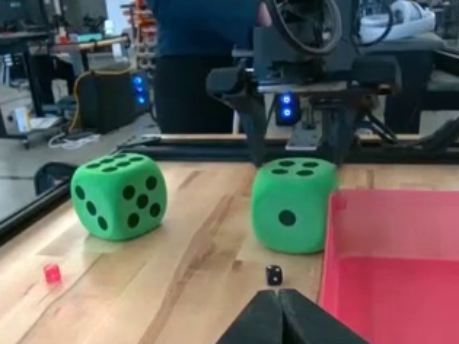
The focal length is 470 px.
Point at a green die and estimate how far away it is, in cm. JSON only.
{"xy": [117, 185], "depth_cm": 49.8}
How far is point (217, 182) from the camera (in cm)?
68.7
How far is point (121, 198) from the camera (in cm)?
50.4
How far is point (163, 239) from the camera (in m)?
0.528
